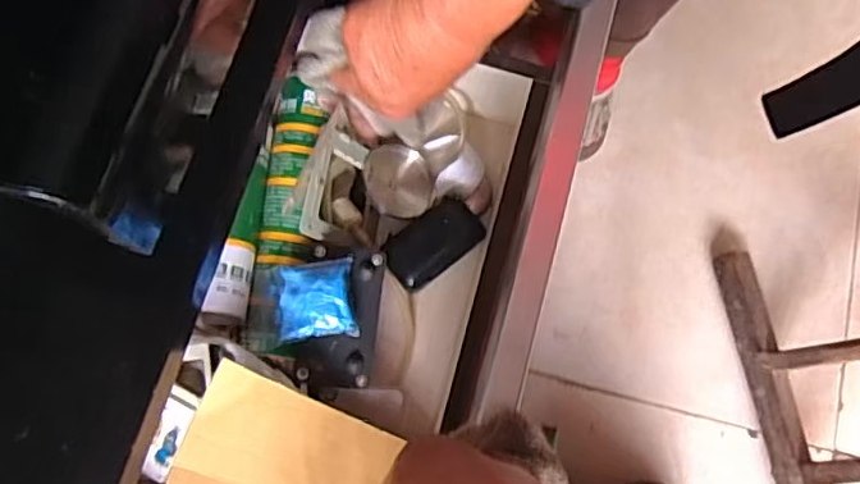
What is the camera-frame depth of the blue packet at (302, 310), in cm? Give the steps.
Opposite edges: (245, 339), (357, 323)
Actual span across the view ≈ 7.8 cm
Apparent span = √((357 - 245)² + (339 - 323)²) = 113 px
Focal length ≈ 720 px
Depth = focal length · actual span / apparent span = 720 · 7.8 / 113 = 49.7 cm
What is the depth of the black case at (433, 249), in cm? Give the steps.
Opposite edges: (392, 273), (472, 212)
Actual span across the view ≈ 7.6 cm
Apparent span = √((472 - 392)² + (273 - 212)²) = 101 px
Depth = focal length · actual span / apparent span = 720 · 7.6 / 101 = 54.2 cm
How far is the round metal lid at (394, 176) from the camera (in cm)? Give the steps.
Opposite edges: (398, 143), (398, 218)
Actual span across the view ≈ 5.8 cm
Apparent span = 218 - 143 = 75 px
Depth = focal length · actual span / apparent span = 720 · 5.8 / 75 = 55.7 cm
